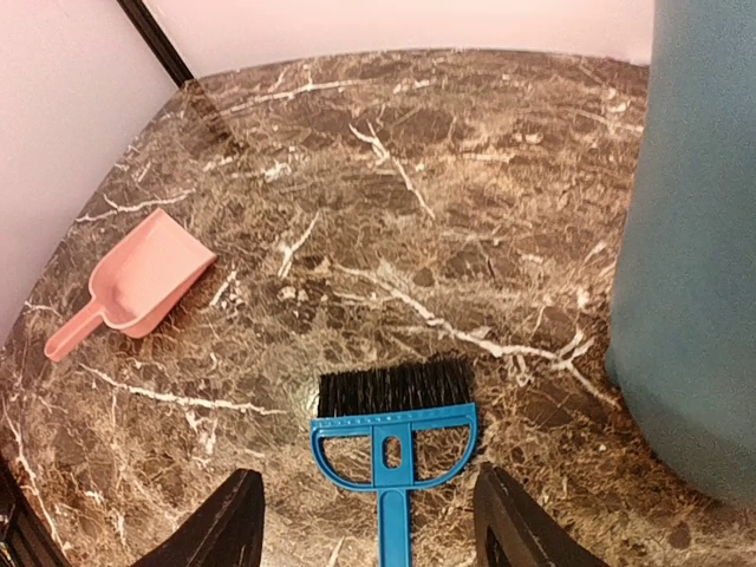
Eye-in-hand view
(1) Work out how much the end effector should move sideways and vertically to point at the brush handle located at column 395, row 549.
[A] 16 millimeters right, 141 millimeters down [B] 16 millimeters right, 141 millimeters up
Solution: [A] 16 millimeters right, 141 millimeters down
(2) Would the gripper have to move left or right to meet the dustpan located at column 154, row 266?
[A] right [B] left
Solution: [B] left
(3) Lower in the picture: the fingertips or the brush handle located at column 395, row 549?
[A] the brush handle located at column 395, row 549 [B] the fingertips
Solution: [A] the brush handle located at column 395, row 549
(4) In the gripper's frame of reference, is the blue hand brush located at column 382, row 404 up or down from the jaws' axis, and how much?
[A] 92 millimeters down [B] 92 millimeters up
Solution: [A] 92 millimeters down
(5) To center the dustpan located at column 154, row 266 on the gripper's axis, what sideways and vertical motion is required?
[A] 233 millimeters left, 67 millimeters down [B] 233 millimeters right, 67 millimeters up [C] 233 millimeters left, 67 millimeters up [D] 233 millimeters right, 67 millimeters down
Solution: [A] 233 millimeters left, 67 millimeters down
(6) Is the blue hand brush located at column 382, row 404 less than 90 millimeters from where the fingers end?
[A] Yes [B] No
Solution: [B] No
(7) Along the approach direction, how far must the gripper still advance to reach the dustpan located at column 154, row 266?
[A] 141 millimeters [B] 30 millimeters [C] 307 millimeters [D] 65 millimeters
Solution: [C] 307 millimeters
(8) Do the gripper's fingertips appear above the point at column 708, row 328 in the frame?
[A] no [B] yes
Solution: [A] no
